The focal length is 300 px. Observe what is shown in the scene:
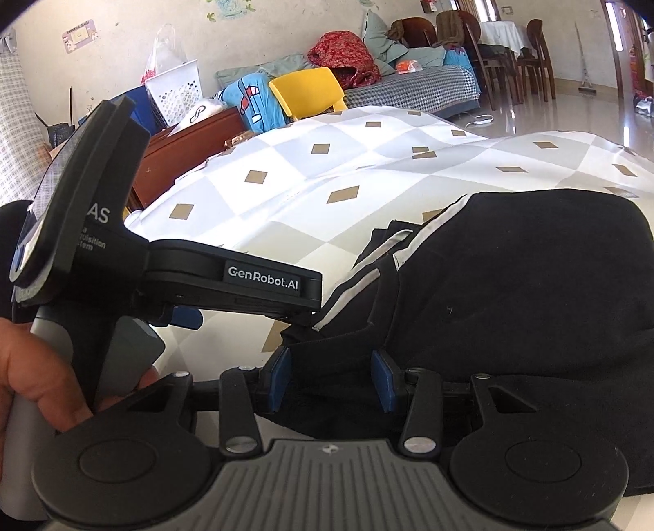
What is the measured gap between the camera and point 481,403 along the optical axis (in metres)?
0.069

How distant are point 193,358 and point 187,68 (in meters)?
1.155

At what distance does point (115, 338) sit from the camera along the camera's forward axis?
12.2 cm

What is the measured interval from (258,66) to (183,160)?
3.062 feet

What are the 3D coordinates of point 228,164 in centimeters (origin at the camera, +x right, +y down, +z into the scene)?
(-24.9, -29.5, 69.0)

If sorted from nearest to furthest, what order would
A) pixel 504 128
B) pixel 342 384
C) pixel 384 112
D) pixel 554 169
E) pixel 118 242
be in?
pixel 118 242 < pixel 342 384 < pixel 554 169 < pixel 384 112 < pixel 504 128

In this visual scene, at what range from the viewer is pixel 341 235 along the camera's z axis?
335 mm

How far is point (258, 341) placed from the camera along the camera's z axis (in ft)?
0.774

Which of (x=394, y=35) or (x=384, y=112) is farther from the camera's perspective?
(x=394, y=35)

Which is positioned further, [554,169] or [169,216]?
[169,216]

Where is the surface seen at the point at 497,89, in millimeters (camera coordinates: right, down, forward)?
(1431, -1642, 1894)

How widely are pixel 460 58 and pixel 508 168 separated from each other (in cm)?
197.3

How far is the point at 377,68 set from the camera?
1463 mm

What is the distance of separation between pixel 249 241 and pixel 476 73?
7.692 feet

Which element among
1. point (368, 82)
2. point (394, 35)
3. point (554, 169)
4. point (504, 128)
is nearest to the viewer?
point (554, 169)

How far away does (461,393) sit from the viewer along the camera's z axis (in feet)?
0.288

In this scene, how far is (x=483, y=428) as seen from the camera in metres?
0.058

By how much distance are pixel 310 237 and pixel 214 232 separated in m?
0.303

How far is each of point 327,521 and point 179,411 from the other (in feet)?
0.155

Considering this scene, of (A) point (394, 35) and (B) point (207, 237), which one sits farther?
(A) point (394, 35)

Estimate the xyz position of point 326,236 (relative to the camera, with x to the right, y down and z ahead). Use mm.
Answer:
(-3, -53, 345)

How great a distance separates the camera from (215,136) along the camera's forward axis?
87.7 cm

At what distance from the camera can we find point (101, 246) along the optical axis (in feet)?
0.299
